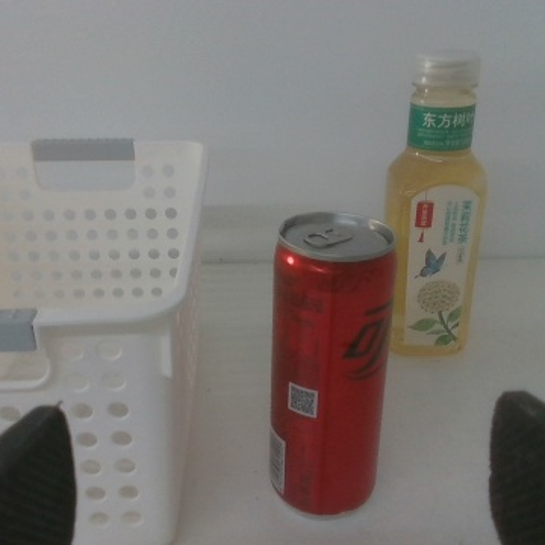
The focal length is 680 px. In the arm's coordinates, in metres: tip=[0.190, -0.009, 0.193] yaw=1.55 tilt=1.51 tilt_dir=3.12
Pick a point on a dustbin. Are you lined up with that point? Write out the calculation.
Dustbin: at (117, 259)
Going straight down, the gripper lands: below the picture
Error right in the picture ≈ -0.111 m
Error up in the picture ≈ 0.388 m
Picture right, in the arm's axes = (cos(yaw), sin(yaw)) = (cos(1.55), sin(1.55)) = (0.021, 1.000)
Picture up, in the arm's axes = (-sin(yaw), cos(yaw)) = (-1.000, 0.021)
Move = error right × picture right + error up × picture up = -0.111 × (0.021, 1.000) + 0.388 × (-1.000, 0.021) = (-0.390, -0.103) m
Target = tip + move = (0.190, -0.009) + (-0.390, -0.103) = (-0.200, -0.112) m
Length of the move = √((-0.390)² + (-0.103)²) = 0.403 m
Lined up (within 0.02 m)? 0.403 ≥ 0.02, so no
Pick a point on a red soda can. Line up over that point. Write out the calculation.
Red soda can: at (329, 364)
Going straight down, the gripper lands: below the picture
Error right in the picture ≈ 0.028 m
Error up in the picture ≈ 0.164 m
Picture right, in the arm's axes = (cos(yaw), sin(yaw)) = (cos(1.55), sin(1.55)) = (0.021, 1.000)
Picture up, in the arm's axes = (-sin(yaw), cos(yaw)) = (-1.000, 0.021)
Move = error right × picture right + error up × picture up = 0.028 × (0.021, 1.000) + 0.164 × (-1.000, 0.021) = (-0.163, 0.031) m
Target = tip + move = (0.190, -0.009) + (-0.163, 0.031) = (0.027, 0.022) m
Length of the move = √((-0.163)² + 0.031²) = 0.166 m
Lined up before moving (within 0.02 m)? 0.166 ≥ 0.02, so no
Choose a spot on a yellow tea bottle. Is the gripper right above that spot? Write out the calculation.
Yellow tea bottle: at (439, 212)
Going straight down, the gripper lands: below the picture
Error right in the picture ≈ 0.111 m
Error up in the picture ≈ 0.309 m
Picture right, in the arm's axes = (cos(yaw), sin(yaw)) = (cos(1.55), sin(1.55)) = (0.021, 1.000)
Picture up, in the arm's axes = (-sin(yaw), cos(yaw)) = (-1.000, 0.021)
Move = error right × picture right + error up × picture up = 0.111 × (0.021, 1.000) + 0.309 × (-1.000, 0.021) = (-0.307, 0.117) m
Target = tip + move = (0.190, -0.009) + (-0.307, 0.117) = (-0.117, 0.108) m
Length of the move = √((-0.307)² + 0.117²) = 0.329 m
Lined up (within 0.02 m)? 0.329 ≥ 0.02, so no
